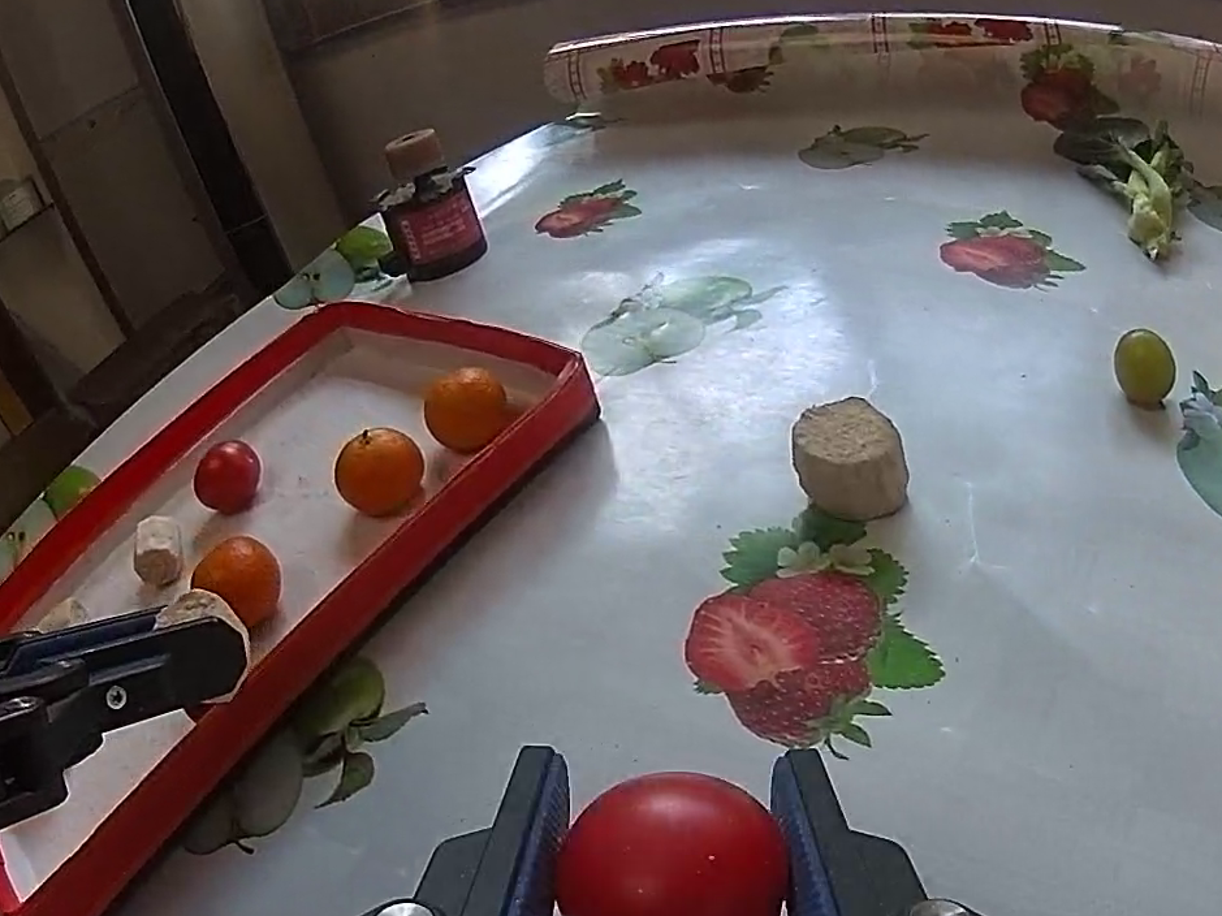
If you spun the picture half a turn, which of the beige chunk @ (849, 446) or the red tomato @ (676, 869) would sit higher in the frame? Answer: the red tomato
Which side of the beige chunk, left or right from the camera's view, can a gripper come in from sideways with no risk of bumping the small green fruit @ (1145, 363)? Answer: left
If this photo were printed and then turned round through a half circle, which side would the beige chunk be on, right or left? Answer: left
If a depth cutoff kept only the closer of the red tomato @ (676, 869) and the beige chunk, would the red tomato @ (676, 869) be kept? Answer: yes
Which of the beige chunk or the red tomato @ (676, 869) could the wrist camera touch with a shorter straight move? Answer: the red tomato
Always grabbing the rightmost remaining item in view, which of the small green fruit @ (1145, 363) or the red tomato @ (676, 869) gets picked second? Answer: the red tomato
